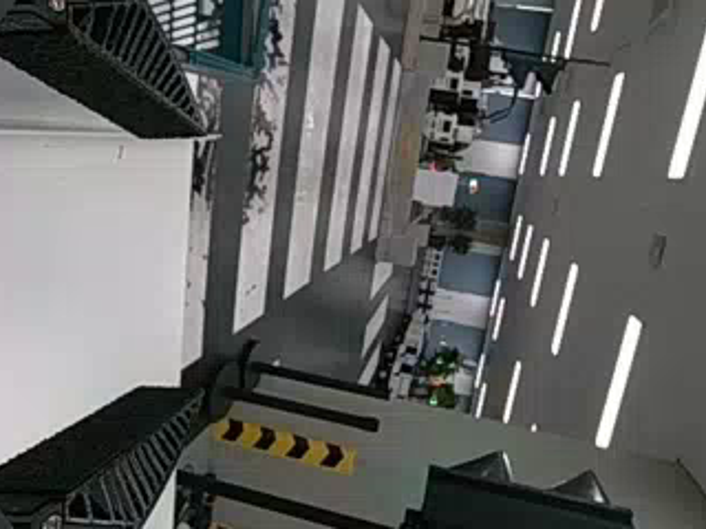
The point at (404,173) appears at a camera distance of 7.27 metres.
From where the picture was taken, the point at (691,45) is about 3.77 metres away.
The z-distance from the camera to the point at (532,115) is 10.92 metres.
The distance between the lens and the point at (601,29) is 7.07 metres.
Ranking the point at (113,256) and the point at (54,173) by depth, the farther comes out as the point at (113,256).
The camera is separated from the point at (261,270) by 2.93 metres.
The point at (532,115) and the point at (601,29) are 3.87 metres apart.
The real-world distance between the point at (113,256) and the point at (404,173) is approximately 6.94 metres.
